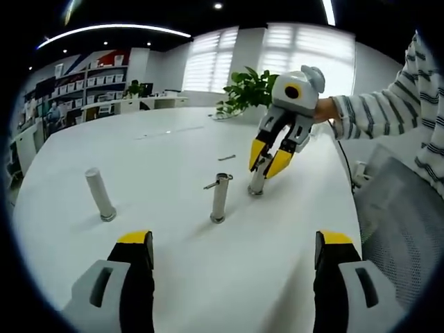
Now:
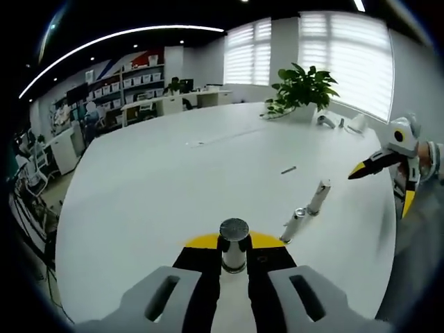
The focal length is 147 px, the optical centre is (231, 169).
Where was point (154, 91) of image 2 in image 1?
[114, 93]
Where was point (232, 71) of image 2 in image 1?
[191, 77]
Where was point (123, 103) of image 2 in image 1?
[84, 103]
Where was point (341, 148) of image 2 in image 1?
hidden
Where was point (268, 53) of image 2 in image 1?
[229, 61]
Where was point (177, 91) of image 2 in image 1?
[136, 94]
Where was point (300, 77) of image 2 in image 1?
[253, 80]
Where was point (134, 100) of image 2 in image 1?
[95, 101]
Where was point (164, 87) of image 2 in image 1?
[124, 89]
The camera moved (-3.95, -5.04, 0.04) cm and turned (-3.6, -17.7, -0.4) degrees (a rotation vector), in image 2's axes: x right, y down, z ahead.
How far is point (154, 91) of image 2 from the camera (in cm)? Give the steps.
In image 1: (114, 93)
Lens distortion: too large to triangulate
Depth by eye ≈ 387.6 cm
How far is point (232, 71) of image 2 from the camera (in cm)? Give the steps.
In image 1: (191, 77)
Lens distortion: too large to triangulate
Depth by eye ≈ 334.1 cm
